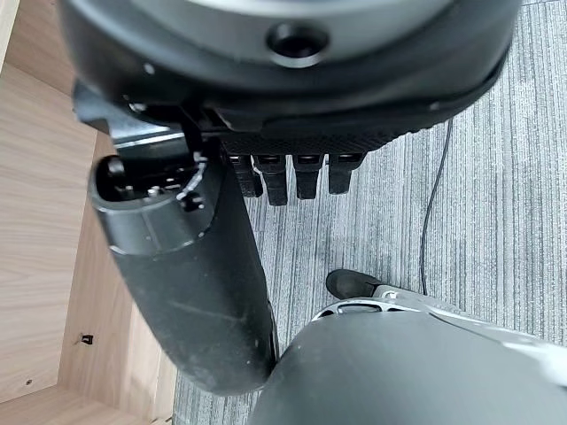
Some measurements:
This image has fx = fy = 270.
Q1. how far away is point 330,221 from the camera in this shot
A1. Around 0.604 m.

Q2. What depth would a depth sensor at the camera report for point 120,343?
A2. 0.613 m or so.

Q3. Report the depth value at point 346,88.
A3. Approximately 0.045 m.

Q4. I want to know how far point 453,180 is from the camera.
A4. 0.543 m.

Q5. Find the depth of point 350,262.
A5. Depth: 0.579 m.

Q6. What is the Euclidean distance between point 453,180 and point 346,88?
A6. Roughly 0.602 m in a straight line.

